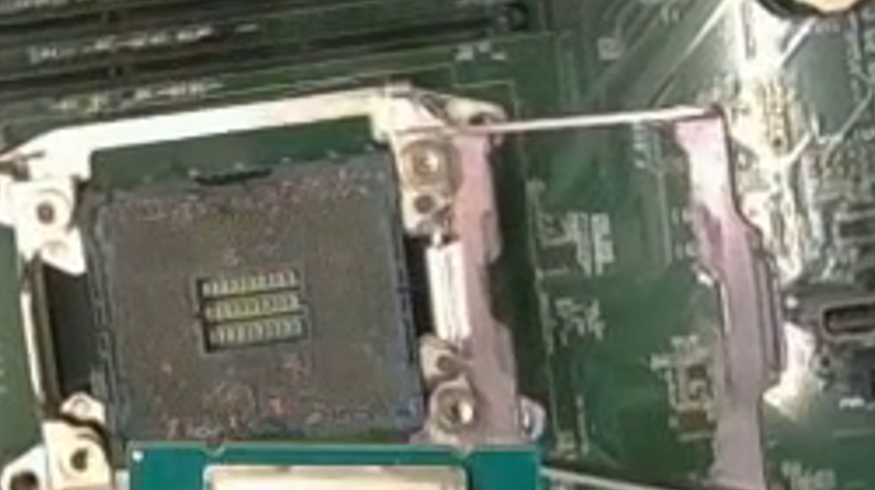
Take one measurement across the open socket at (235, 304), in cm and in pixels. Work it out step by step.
True size ~ 8.6 cm
Endpoints: (26, 332), (491, 271)
Apparent size = sqrt((491 - 26)**2 + (332 - 271)**2) = 469 px
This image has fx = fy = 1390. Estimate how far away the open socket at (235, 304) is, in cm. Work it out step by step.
Distance = focal length * true size / apparent size = 1390 * 8.6 / 469 = 25.5 cm
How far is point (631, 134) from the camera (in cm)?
26.2
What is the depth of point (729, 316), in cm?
26.3
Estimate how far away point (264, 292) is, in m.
0.260
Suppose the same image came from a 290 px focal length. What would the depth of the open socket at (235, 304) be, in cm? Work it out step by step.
Distance = focal length * true size / apparent size = 290 * 8.6 / 469 = 5.3 cm
